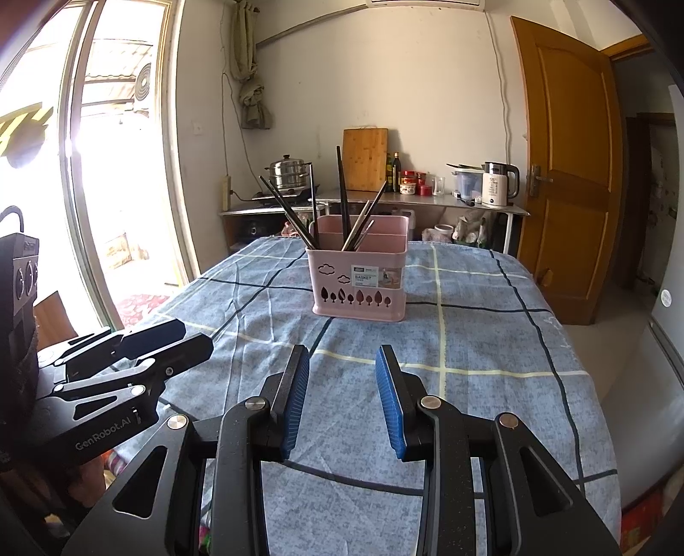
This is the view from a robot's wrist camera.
quick check: the surface at [562, 241] or the pink plastic utensil basket located at [358, 273] closer to cam?
The pink plastic utensil basket located at [358, 273] is closer.
the depth at the blue checked cloth located at [470, 324]? Roughly is fine.
Maybe 14 in.
The surface at [492, 406] and the surface at [307, 125]: which of them is farther from the lens?
The surface at [307, 125], I'd say.
How far is the surface at [173, 244] from me, looking through this camera? Roughly is fine.
Around 56 in.
What distance is the surface at [254, 99] from the camera at? Roughly is fine.
Roughly 60 in from the viewpoint.
what is distance of the surface at [176, 149] to the camera
Roughly is fine.
Looks like 46 in.
Check: the surface at [358, 211] nearer than 50 in to camera? Answer yes or no.
No
